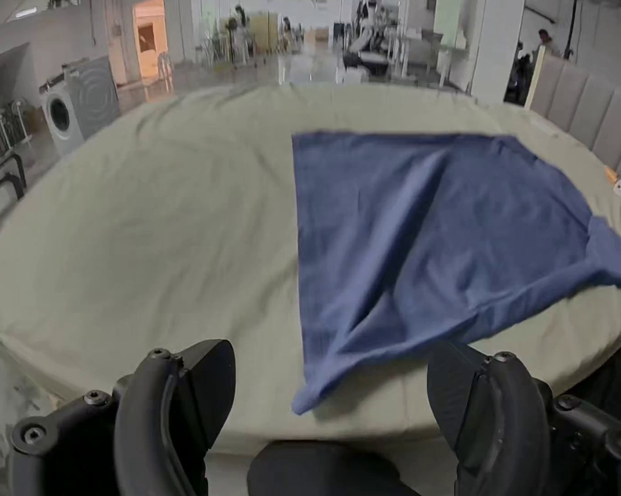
Operator: Is the spot at pixel x=547, y=319 less than 50 cm away from where the picture was taken?
1. Yes
2. No
Robot: 1.
Operator: Is the spot at pixel x=368, y=204 less than 15 cm away from where the picture was taken?
1. Yes
2. No
Robot: 2.
Operator: Is the spot at pixel x=273, y=209 less than 20 cm away from where the picture was taken?
1. No
2. Yes
Robot: 1.
